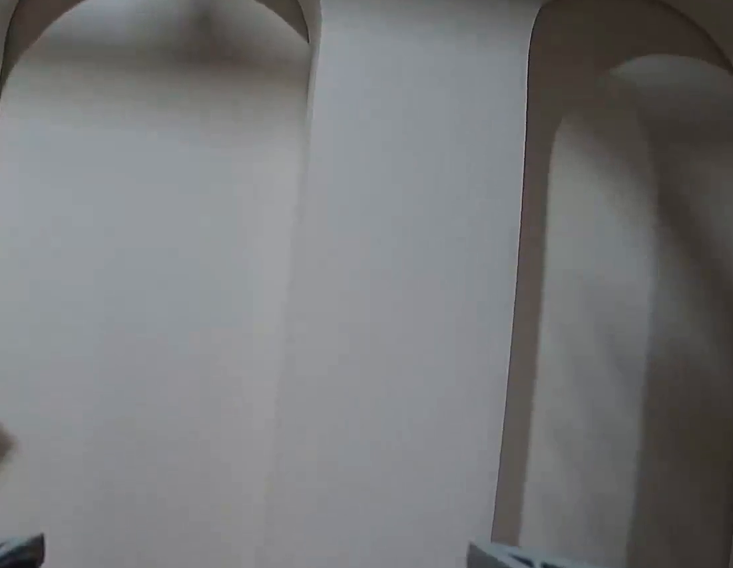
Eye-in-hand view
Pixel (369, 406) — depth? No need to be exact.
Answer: 1.4 metres
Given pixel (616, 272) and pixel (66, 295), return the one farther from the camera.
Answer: pixel (616, 272)
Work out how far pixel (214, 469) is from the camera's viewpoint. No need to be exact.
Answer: 1.5 metres
